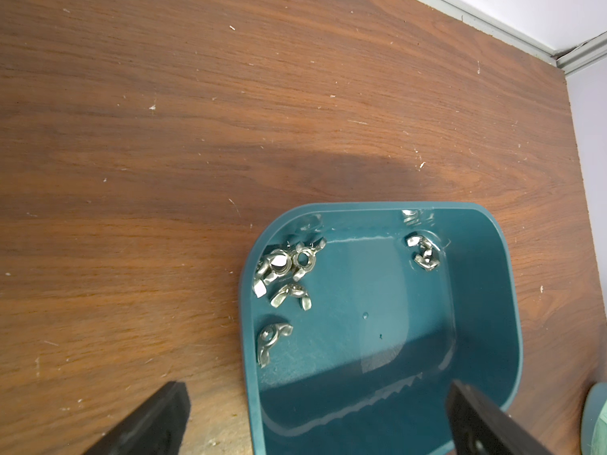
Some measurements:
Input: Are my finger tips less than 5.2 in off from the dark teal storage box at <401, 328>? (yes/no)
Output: No
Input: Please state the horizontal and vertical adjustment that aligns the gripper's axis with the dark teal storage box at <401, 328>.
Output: 3.3 in to the right / 4.2 in down
